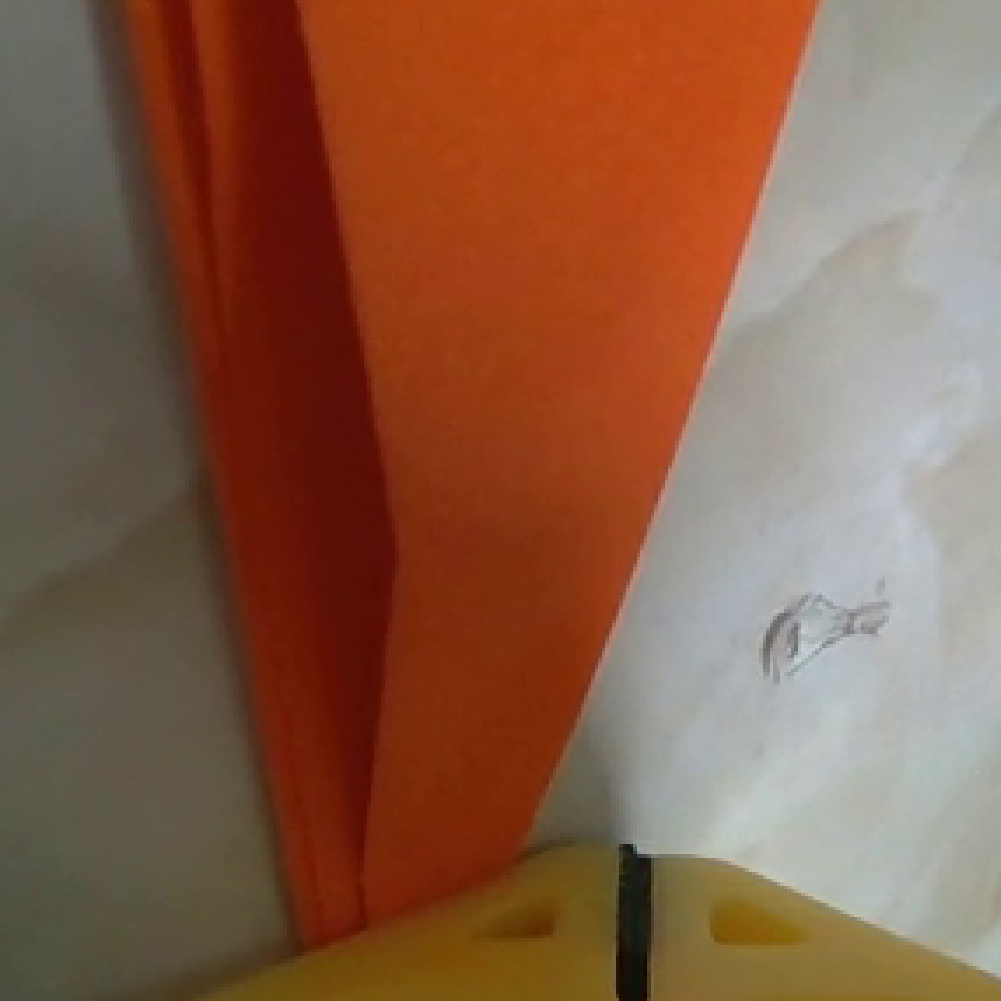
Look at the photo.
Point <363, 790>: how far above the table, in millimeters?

0

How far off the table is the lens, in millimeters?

53

